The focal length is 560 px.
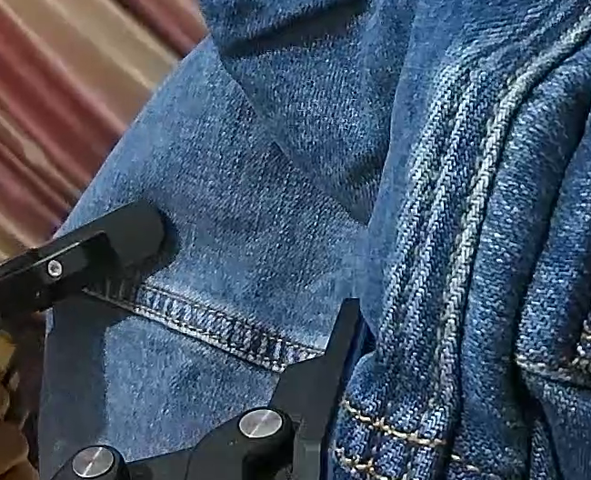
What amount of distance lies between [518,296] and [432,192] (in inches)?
0.68

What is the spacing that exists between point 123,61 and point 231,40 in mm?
1590

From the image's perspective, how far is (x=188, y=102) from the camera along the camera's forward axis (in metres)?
0.184

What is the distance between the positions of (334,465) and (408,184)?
0.039 m

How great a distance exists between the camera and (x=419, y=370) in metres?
0.069

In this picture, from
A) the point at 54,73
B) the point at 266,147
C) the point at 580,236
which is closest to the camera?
the point at 580,236

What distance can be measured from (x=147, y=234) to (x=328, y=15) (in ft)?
0.293

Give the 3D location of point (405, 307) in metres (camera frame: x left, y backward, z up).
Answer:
(-0.014, -0.070, -0.009)

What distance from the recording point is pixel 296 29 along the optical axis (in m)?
0.148

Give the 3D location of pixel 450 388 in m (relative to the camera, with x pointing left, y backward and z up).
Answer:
(-0.019, -0.067, -0.019)

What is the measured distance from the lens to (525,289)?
65 mm

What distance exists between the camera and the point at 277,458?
0.248 feet

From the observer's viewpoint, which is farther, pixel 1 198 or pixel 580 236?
pixel 1 198

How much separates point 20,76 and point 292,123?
5.369 feet

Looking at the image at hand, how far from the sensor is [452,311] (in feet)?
0.222

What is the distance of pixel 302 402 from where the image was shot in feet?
0.270

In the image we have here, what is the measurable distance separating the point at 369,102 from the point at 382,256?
5.4 cm

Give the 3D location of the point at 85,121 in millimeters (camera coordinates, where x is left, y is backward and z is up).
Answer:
(643, -1579, 330)

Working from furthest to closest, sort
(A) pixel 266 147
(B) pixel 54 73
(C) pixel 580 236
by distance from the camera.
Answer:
(B) pixel 54 73 → (A) pixel 266 147 → (C) pixel 580 236

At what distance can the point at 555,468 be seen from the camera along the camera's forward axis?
0.208ft

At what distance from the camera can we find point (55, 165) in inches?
62.63

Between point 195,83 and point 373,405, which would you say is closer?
point 373,405

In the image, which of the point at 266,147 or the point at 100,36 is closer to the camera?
the point at 266,147
